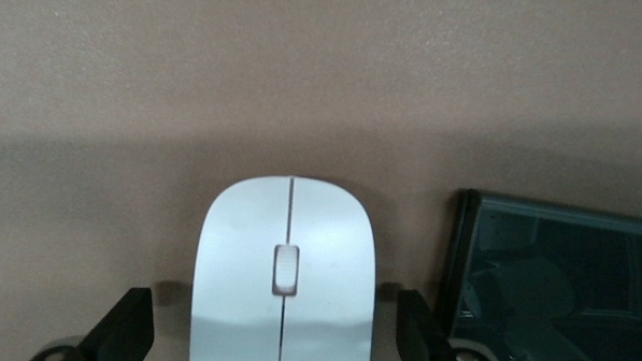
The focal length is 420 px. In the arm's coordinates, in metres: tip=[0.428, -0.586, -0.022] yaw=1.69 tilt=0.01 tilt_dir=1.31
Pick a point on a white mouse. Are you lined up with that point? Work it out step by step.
White mouse: at (285, 294)
Spot straight below the gripper: (275, 315)
Offset right in the picture ≈ 0.006 m
Offset up in the picture ≈ 0.025 m
Picture right, in the arm's axes = (cos(yaw), sin(yaw)) = (cos(1.69), sin(1.69)) = (-0.119, 0.993)
Picture up, in the arm's axes = (-sin(yaw), cos(yaw)) = (-0.993, -0.119)
Move = offset right · picture right + offset up · picture up = 0.006 · (-0.119, 0.993) + 0.025 · (-0.993, -0.119) = (-0.026, 0.003) m
New position = tip + move = (0.428, -0.586) + (-0.026, 0.003) = (0.402, -0.583) m
Distance to move = √((-0.026)² + 0.003²) = 0.026 m
Lined up (within 0.02 m)? 0.026 ≥ 0.02, so no
